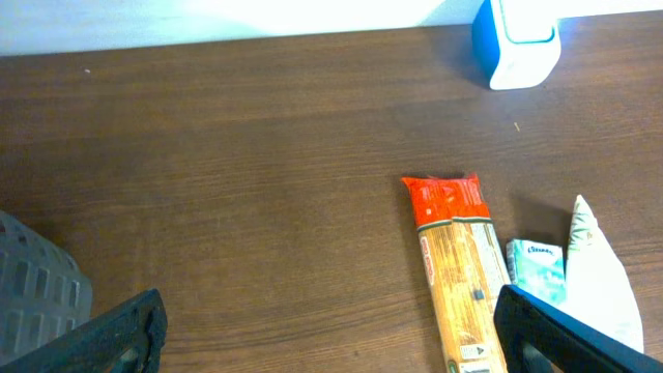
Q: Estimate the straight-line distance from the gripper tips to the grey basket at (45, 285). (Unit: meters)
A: 0.269 meters
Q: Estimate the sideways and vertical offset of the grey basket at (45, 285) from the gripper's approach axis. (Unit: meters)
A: left by 0.216 meters / down by 0.104 meters
